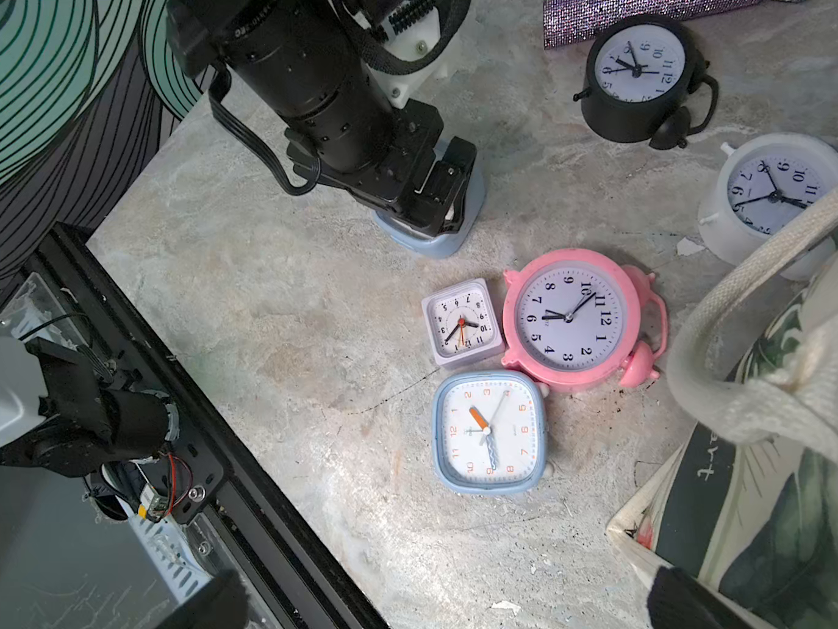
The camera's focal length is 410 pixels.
Which way is the black-rimmed round clock at pixel 644,66 from the gripper, left or right?
A) left
B) right
-> B) right
From fingertips to the light blue alarm clock at pixel 489,404, what's the distance?
A) 25.2 cm
B) 37.7 cm
-> A) 25.2 cm
lateral delta fingertips to the canvas bag at pixel 798,404
A) right: 8.7 cm
B) left: 8.7 cm
-> A) right: 8.7 cm
The white clock at pixel 782,170: left or right of the hand?
A) right
B) left
-> A) right
What advance is still needed to bring the fingertips level with the canvas bag at pixel 798,404?
A) 3.4 cm
B) 7.1 cm
C) 2.3 cm
D) 4.9 cm
-> C) 2.3 cm
